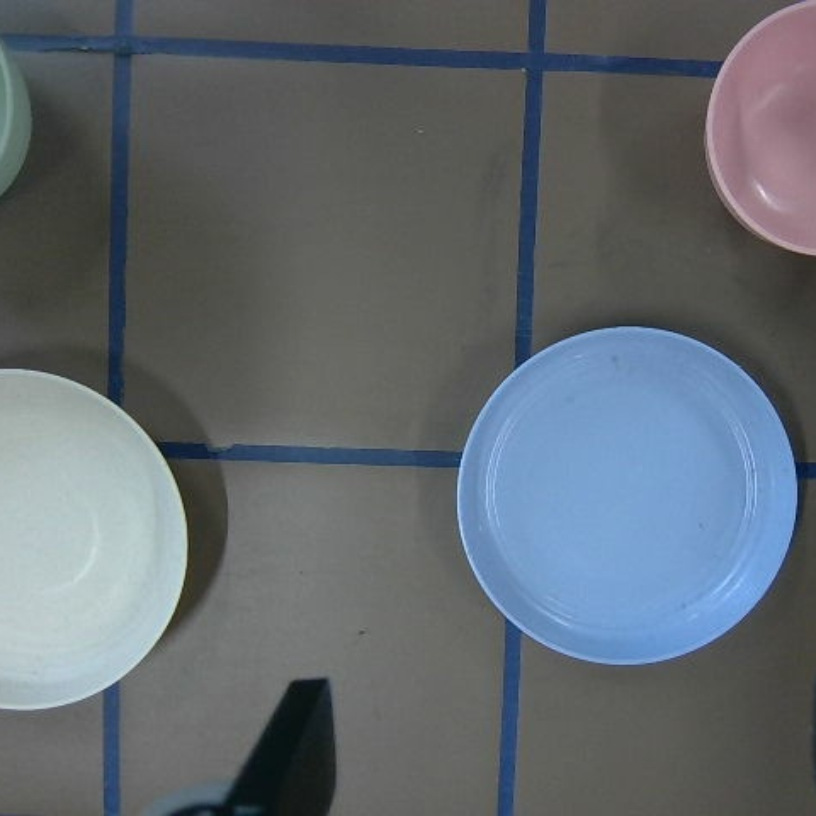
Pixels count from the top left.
The camera sees the blue plate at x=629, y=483 at a depth of 0.483 metres.
The side of the gripper that the blue plate is on is the right.
